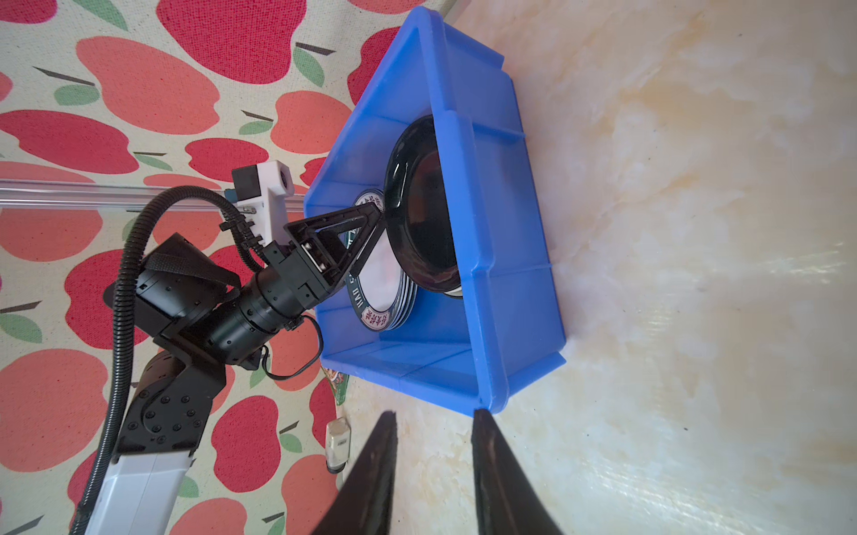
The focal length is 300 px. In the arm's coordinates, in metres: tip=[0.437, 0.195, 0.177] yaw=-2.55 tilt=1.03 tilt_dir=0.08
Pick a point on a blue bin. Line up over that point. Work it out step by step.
Blue bin: at (507, 314)
Going straight down, the gripper lands at: (642, 335)
Error right in the image ≈ -0.048 m
Error up in the image ≈ 0.012 m
Image right, in the arm's axes = (cos(yaw), sin(yaw)) = (cos(-2.55), sin(-2.55)) = (-0.830, -0.558)
Image up, in the arm's axes = (-sin(yaw), cos(yaw)) = (0.558, -0.830)
Move = error right × image right + error up × image up = -0.048 × (-0.830, -0.558) + 0.012 × (0.558, -0.830) = (0.047, 0.017) m
Goal = tip + move = (0.437, 0.195) + (0.047, 0.017) = (0.484, 0.212) m
Distance to move = √(0.047² + 0.017²) = 0.050 m
Lined up to begin with (within 0.02 m)? 0.050 ≥ 0.02, so no
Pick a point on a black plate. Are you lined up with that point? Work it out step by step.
Black plate: at (415, 194)
Going straight down, the gripper lands at: (642, 335)
Error right in the image ≈ -0.197 m
Error up in the image ≈ 0.103 m
Image right, in the arm's axes = (cos(yaw), sin(yaw)) = (cos(-2.55), sin(-2.55)) = (-0.830, -0.558)
Image up, in the arm's axes = (-sin(yaw), cos(yaw)) = (0.558, -0.830)
Move = error right × image right + error up × image up = -0.197 × (-0.830, -0.558) + 0.103 × (0.558, -0.830) = (0.221, 0.024) m
Goal = tip + move = (0.437, 0.195) + (0.221, 0.024) = (0.658, 0.219) m
Distance to move = √(0.221² + 0.024²) = 0.222 m
Lined up (within 0.02 m)? 0.222 ≥ 0.02, so no
